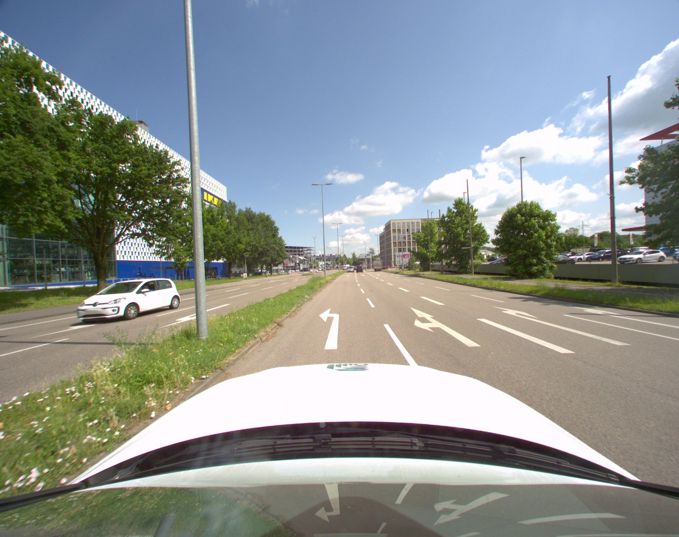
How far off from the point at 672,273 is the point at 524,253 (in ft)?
26.4

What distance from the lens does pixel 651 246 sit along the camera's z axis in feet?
36.5

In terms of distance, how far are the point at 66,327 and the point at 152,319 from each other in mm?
2620

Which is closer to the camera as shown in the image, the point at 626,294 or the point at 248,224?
the point at 626,294

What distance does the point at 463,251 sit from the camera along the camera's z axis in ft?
113

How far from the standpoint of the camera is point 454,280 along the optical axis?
927 inches

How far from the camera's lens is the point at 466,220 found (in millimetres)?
34804

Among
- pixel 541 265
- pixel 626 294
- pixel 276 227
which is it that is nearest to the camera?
pixel 626 294

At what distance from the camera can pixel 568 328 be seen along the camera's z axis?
6.21 metres

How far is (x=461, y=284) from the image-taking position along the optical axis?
21637mm

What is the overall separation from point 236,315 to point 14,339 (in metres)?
6.05

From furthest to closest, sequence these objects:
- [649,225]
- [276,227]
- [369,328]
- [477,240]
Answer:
[276,227], [477,240], [649,225], [369,328]

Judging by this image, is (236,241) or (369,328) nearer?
(369,328)

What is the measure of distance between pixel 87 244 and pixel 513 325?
91.7ft

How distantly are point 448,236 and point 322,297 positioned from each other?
2557 centimetres

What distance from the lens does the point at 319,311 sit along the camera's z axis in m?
9.22

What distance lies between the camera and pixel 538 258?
21.3 metres

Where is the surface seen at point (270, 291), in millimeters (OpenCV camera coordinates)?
(-5744, 1861, 19851)

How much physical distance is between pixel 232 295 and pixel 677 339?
20094mm

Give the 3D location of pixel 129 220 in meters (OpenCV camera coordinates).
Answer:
(-15.85, -3.40, 18.76)

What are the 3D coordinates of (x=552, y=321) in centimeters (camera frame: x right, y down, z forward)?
(570, 148, 696)

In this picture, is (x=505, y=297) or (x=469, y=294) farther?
(x=469, y=294)

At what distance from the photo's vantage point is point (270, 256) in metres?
67.7
